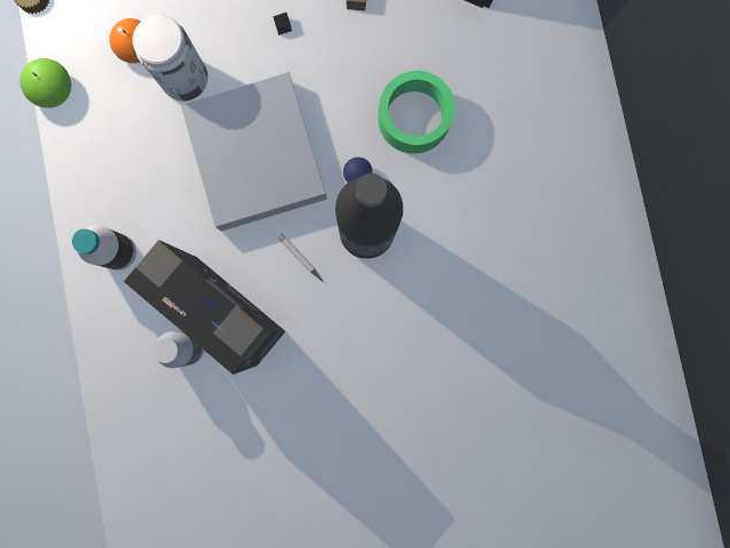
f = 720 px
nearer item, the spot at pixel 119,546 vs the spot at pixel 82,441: The spot at pixel 119,546.
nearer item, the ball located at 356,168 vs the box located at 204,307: The box.
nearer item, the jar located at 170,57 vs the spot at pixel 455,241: The jar located at 170,57.
